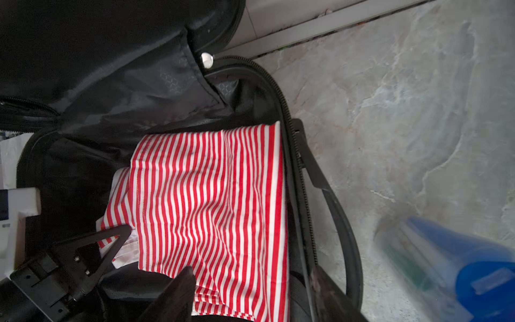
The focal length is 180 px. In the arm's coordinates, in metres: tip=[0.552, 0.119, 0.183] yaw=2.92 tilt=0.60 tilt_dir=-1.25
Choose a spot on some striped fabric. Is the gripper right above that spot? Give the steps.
Striped fabric: at (199, 197)
Spot straight below the gripper: (273, 236)
Gap right in the picture ≈ -0.098 m
Gap up in the picture ≈ 0.027 m
Picture right, in the arm's axes = (cos(yaw), sin(yaw)) = (cos(2.92), sin(2.92)) = (-0.976, 0.220)
Picture up, in the arm's axes = (-sin(yaw), cos(yaw)) = (-0.220, -0.976)
Move = gap right × picture right + gap up × picture up = -0.098 × (-0.976, 0.220) + 0.027 × (-0.220, -0.976) = (0.090, -0.048) m
Goal = tip + move = (0.552, 0.119) + (0.090, -0.048) = (0.642, 0.071) m
Length of the move = √(0.090² + (-0.048)²) = 0.102 m
Lined up (within 0.02 m)? 0.102 ≥ 0.02, so no
